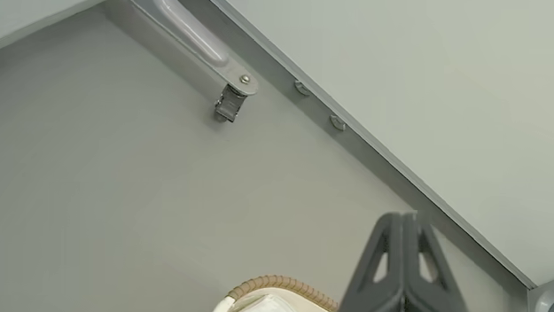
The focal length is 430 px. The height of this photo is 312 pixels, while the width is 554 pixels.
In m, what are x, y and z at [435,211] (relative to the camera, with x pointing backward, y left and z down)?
(-0.863, -0.331, 0.110)

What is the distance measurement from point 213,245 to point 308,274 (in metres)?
0.157

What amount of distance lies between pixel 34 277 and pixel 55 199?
0.335 feet

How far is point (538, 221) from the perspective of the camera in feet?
2.447

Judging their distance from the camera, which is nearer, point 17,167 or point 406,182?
point 17,167

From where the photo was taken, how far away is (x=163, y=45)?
740 mm

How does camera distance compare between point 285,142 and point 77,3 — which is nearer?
point 77,3

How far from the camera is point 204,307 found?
571 millimetres

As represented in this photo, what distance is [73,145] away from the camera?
2.073ft

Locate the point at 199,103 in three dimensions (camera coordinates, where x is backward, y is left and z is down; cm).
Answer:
(-79.8, 12.1, -8.5)

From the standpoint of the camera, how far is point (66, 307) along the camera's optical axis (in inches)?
19.66

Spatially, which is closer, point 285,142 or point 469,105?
point 469,105

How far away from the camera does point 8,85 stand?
0.641m

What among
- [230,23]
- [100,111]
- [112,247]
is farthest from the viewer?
[230,23]

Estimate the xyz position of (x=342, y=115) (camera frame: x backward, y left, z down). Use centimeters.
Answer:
(-82.4, -12.4, -7.7)

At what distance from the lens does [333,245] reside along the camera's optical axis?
2.464 ft

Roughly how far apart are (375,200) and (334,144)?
14.8 cm

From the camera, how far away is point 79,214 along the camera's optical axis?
575 millimetres

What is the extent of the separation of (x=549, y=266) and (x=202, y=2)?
83.8 cm

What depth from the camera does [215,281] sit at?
60.1 cm

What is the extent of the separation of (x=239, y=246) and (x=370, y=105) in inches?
13.59

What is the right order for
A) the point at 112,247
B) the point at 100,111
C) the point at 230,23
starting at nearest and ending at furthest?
the point at 112,247 < the point at 100,111 < the point at 230,23

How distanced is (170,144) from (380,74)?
1.173ft
